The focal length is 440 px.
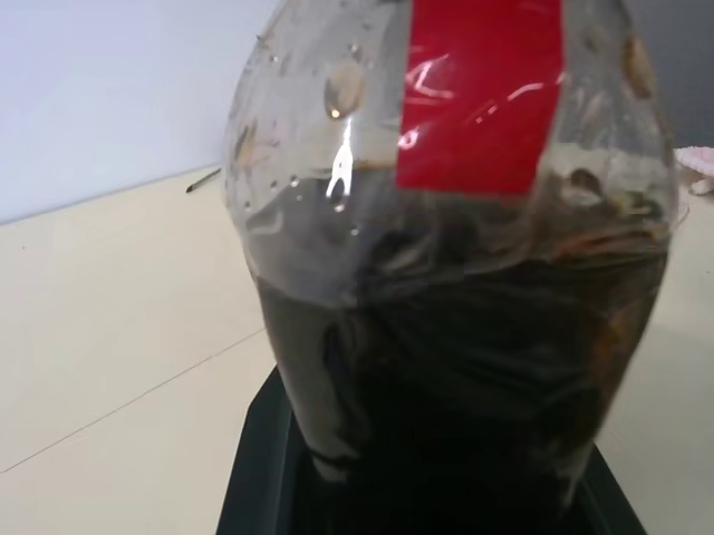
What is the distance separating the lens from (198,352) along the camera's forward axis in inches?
9.55

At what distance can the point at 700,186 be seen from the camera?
1.114ft

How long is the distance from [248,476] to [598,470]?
0.172 ft

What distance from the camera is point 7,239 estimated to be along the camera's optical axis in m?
0.435

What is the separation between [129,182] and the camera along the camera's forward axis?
1.788ft

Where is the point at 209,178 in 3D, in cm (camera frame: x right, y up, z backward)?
(-18.2, 11.3, -54.2)

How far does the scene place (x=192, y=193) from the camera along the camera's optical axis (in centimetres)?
50.1

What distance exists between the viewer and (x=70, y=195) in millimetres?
508

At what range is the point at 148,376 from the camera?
0.751 feet

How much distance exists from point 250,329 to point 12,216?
0.398 meters

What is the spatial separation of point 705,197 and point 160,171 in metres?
0.574

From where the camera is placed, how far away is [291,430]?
0.066 meters

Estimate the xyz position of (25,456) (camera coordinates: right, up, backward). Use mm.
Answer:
(-146, -82, -191)

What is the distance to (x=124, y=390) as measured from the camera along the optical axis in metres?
0.222

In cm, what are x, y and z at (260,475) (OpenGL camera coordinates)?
(-1.3, -2.8, -5.9)
